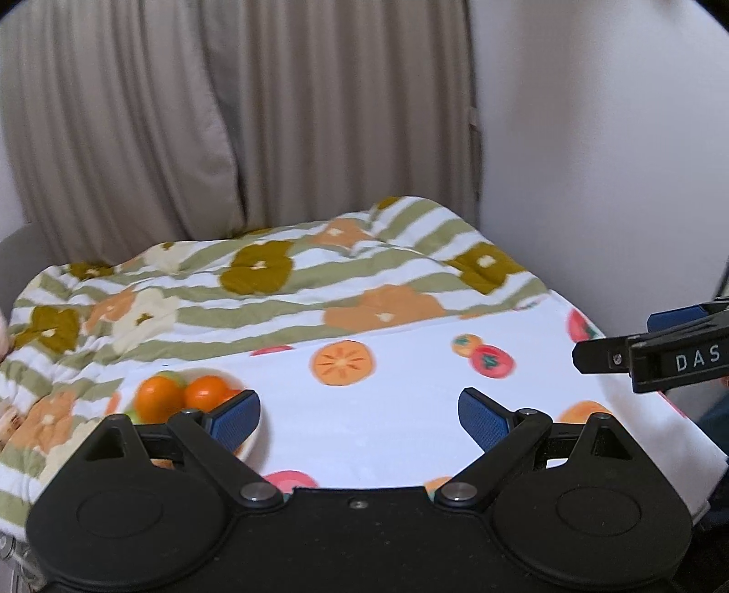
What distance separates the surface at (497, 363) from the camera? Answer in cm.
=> 41.8 cm.
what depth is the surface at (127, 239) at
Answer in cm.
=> 129.3 cm.
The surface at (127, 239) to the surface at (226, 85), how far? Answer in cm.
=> 82.5 cm.
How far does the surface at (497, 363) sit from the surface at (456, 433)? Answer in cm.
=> 12.7 cm.
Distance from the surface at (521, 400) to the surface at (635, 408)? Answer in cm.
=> 14.7 cm.
